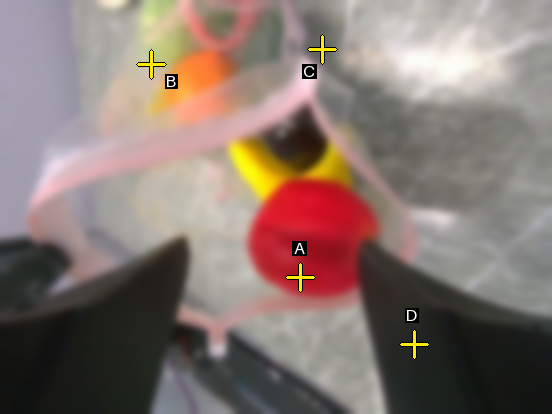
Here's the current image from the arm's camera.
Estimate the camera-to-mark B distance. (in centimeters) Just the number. 31.8
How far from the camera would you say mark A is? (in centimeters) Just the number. 16.6
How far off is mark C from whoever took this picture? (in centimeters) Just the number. 27.5
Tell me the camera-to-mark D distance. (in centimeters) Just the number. 8.3
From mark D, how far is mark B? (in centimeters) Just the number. 32.9
